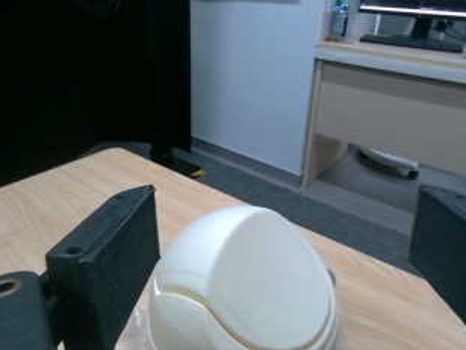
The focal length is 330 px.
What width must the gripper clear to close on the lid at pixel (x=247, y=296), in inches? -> About 4.1 in across.
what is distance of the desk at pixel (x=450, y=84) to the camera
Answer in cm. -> Estimated at 116.8 cm.
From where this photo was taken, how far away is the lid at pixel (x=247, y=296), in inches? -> Around 7.4 in.
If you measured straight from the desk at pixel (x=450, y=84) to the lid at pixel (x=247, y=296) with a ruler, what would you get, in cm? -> roughly 127.1 cm
